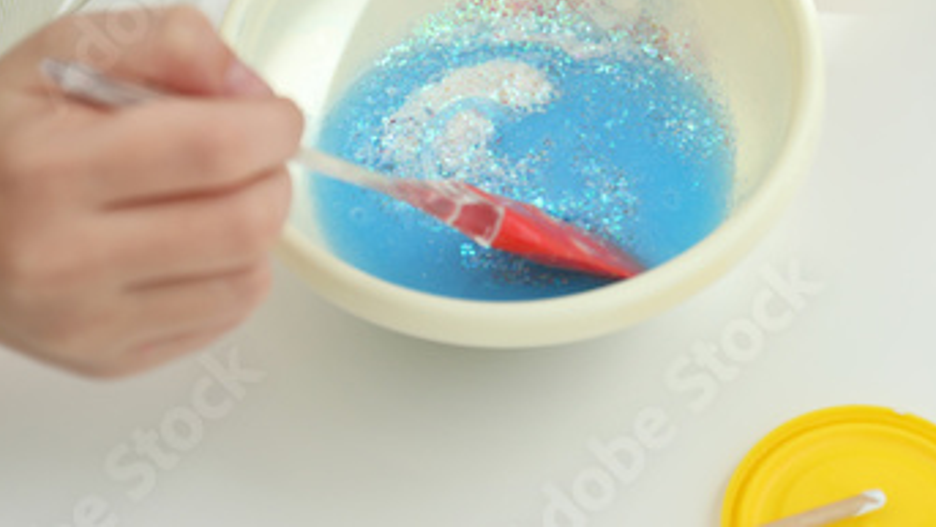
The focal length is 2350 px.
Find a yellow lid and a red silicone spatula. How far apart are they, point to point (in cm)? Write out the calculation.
Yellow lid: pixel (866, 465), depth ≈ 66.3 cm
Red silicone spatula: pixel (424, 197), depth ≈ 66.5 cm
Difference in the image plane ≈ 14.6 cm
Depth difference = 66.5 − 66.3 = 0.2 cm
Straight-line distance = √(difference in the image plane² + depth difference²) = √(14.6² + 0.2²) = 14.6 cm
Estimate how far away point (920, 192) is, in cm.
72.6
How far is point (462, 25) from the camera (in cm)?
77.0
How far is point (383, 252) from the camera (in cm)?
70.5
